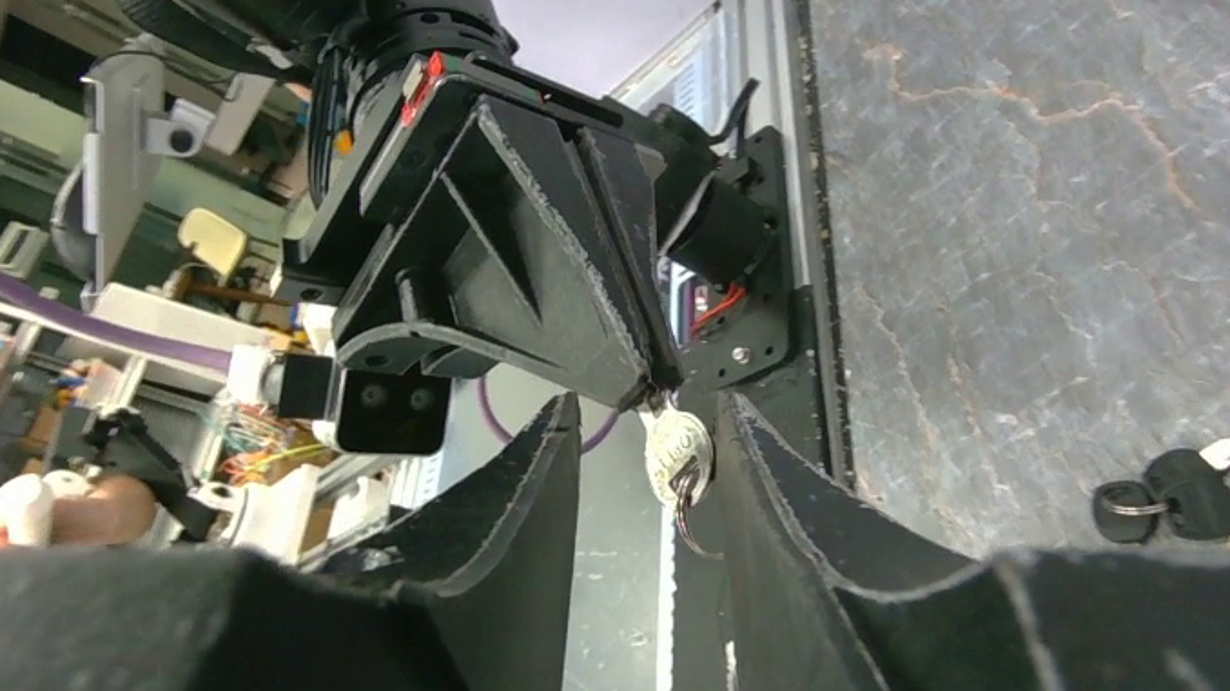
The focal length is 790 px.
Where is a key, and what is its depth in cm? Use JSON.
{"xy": [1125, 512], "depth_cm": 29.1}
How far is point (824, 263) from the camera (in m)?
0.49
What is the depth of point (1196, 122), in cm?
34.5
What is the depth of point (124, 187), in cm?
68.7
